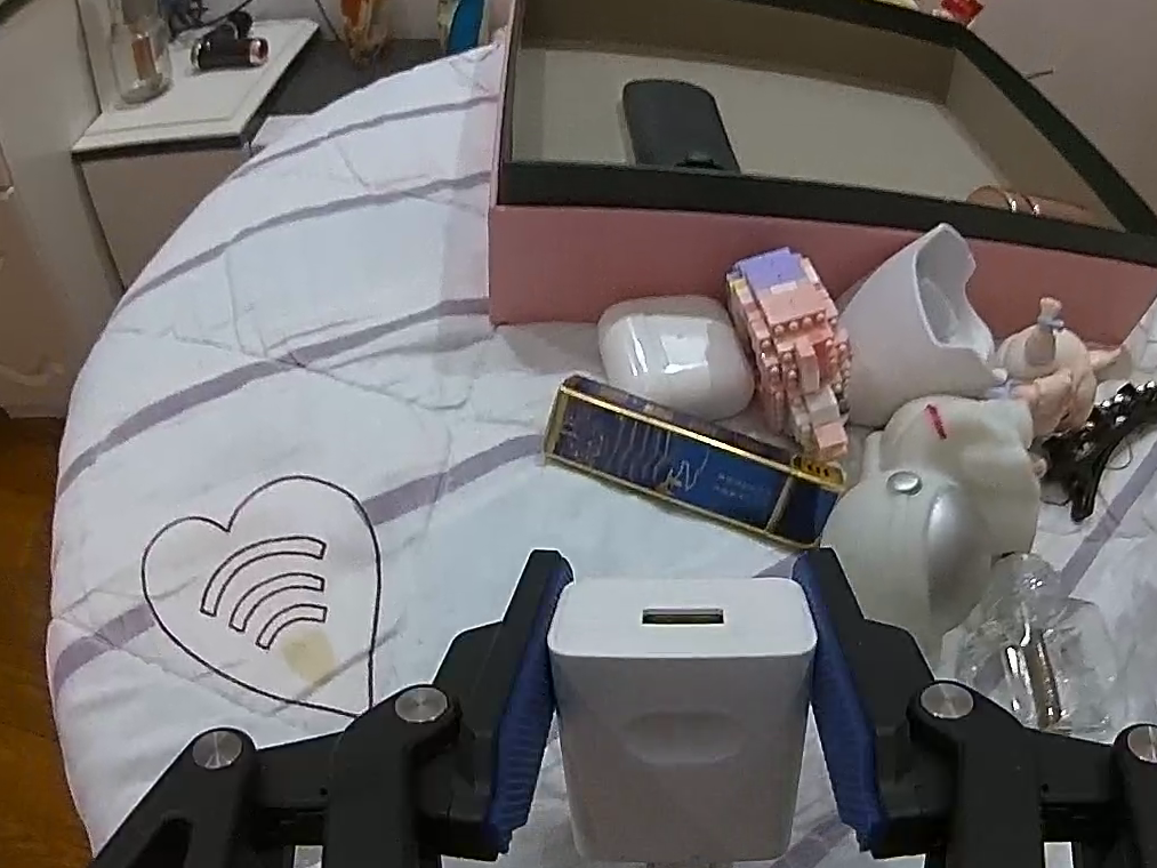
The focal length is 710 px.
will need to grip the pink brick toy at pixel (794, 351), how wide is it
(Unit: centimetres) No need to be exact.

roughly 3 centimetres

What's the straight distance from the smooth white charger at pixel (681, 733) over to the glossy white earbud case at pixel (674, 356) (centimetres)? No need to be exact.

roughly 12 centimetres

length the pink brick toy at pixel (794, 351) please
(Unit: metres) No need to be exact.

roughly 0.06 metres

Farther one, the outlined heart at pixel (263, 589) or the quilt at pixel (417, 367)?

the quilt

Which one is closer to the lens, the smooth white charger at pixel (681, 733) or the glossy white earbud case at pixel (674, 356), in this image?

the smooth white charger

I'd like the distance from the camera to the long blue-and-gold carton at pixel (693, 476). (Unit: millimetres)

roughly 182 millimetres

